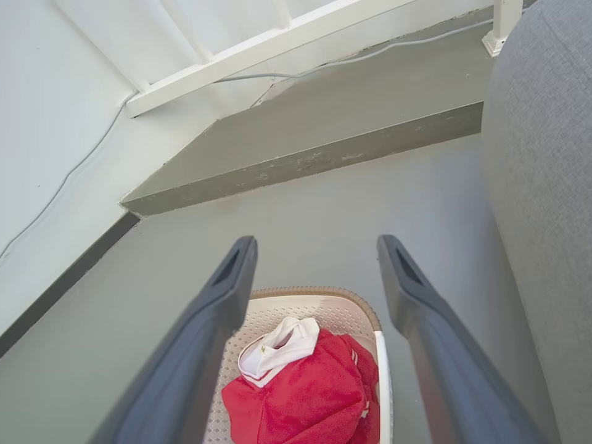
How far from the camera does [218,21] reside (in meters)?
0.754

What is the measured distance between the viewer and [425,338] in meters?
0.068

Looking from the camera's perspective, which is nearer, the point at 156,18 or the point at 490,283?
the point at 490,283

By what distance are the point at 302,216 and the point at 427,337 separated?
57.7 centimetres

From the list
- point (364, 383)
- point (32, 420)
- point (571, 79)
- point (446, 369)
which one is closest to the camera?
point (446, 369)

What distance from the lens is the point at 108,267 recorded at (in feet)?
2.780

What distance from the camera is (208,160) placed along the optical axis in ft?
2.603

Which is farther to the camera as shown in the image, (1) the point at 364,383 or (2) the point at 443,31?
(2) the point at 443,31

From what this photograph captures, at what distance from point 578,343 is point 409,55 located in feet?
2.229

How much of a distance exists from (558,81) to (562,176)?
0.238 feet

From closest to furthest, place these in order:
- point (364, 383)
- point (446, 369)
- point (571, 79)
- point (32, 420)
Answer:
point (446, 369) → point (571, 79) → point (364, 383) → point (32, 420)

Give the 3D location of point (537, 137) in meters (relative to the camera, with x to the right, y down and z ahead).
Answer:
(0.185, -0.064, 0.220)

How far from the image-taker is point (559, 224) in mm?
197

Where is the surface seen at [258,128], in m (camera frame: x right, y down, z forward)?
(-0.095, -0.239, 0.775)

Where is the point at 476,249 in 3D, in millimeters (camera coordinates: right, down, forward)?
(276, 42, 451)

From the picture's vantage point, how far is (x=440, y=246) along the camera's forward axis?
479 millimetres

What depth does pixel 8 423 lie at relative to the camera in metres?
0.689

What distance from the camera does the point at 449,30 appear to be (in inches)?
26.14

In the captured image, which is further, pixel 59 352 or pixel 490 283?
pixel 59 352

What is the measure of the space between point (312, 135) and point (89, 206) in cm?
62.8

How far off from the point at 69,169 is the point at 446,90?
874 millimetres

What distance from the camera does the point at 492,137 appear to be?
31.7 cm

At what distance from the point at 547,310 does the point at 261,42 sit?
2.066 feet
